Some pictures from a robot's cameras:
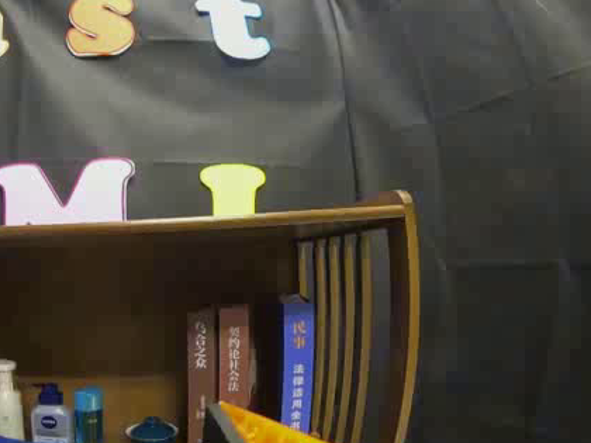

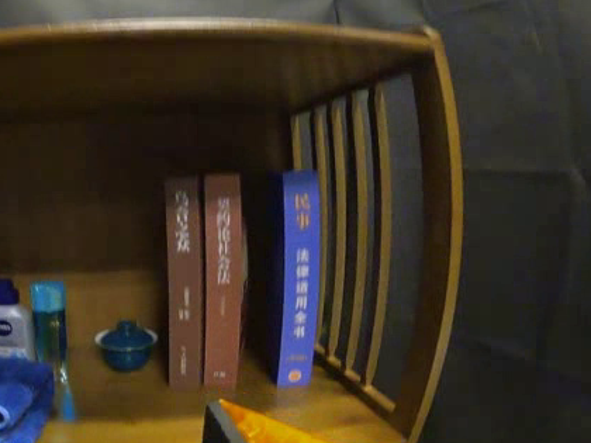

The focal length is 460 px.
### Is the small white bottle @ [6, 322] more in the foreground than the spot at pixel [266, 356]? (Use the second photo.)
yes

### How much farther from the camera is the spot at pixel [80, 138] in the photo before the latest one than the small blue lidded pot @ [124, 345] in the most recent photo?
20.6 in

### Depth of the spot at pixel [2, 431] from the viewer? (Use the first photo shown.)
about 19.1 in

